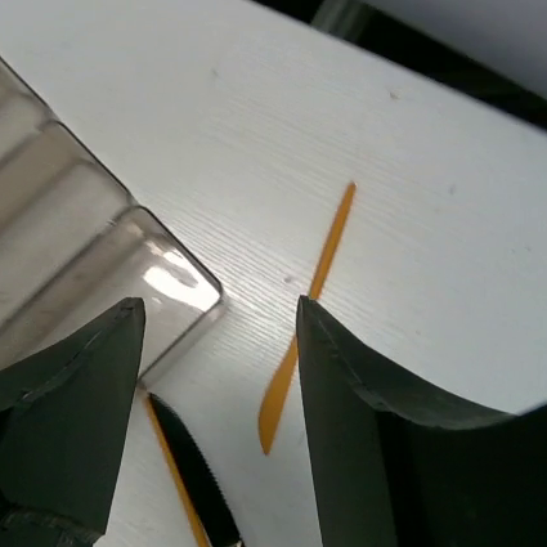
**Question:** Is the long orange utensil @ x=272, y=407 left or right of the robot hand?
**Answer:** right

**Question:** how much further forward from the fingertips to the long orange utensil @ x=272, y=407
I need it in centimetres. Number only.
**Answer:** 5.0

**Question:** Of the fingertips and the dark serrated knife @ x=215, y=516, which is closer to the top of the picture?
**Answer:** The fingertips

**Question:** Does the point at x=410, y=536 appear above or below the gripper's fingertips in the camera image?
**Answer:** Below

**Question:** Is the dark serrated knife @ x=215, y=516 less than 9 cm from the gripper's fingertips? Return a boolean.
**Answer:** False

